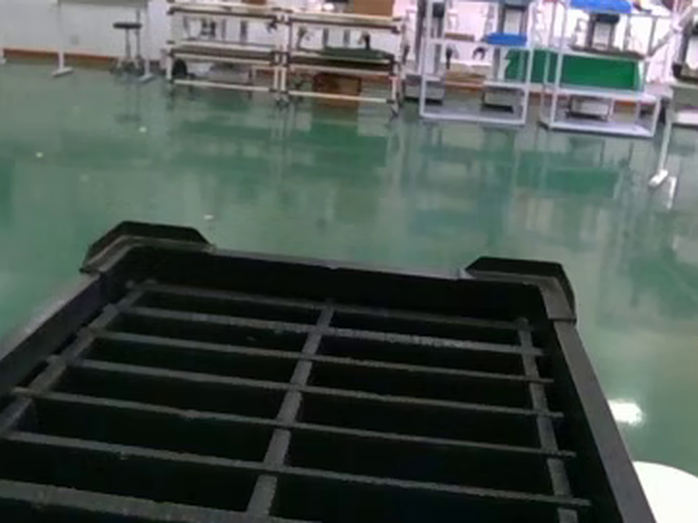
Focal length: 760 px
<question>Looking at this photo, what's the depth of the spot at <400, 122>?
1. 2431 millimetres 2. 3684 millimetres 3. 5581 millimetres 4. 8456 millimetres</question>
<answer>3</answer>
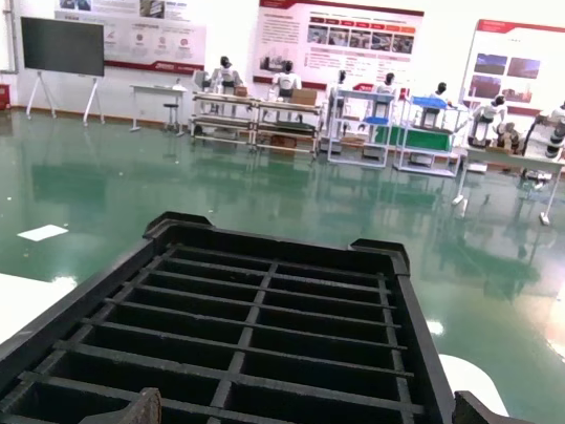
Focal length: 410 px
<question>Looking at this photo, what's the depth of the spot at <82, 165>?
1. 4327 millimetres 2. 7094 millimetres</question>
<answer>1</answer>
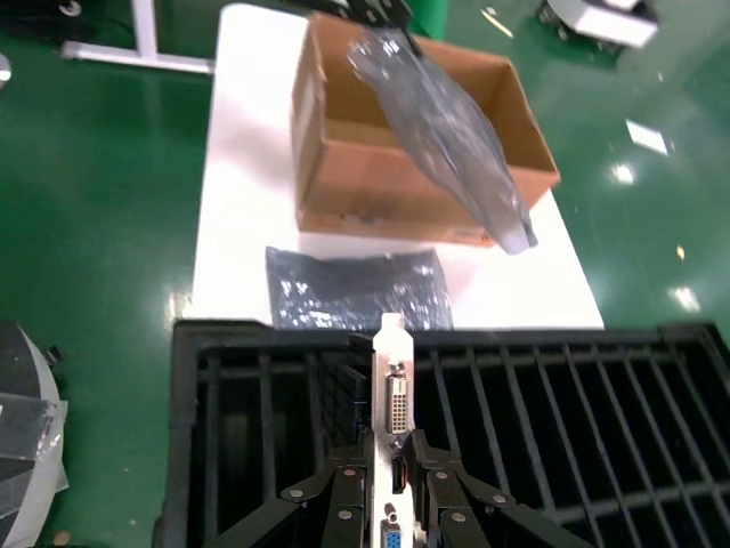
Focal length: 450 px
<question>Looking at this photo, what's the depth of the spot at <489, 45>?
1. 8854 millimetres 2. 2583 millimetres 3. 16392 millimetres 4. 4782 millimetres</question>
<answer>2</answer>
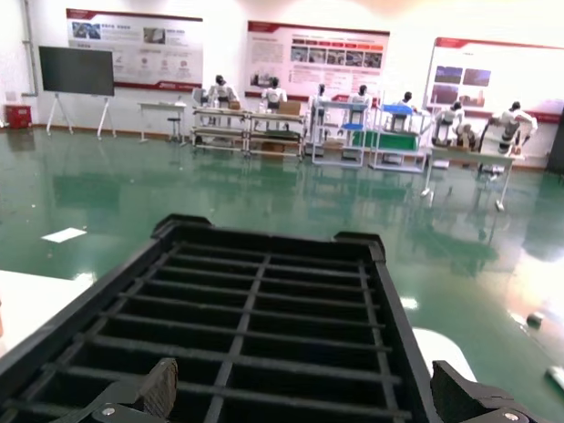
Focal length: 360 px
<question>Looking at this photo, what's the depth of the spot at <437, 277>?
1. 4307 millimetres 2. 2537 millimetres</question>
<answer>2</answer>
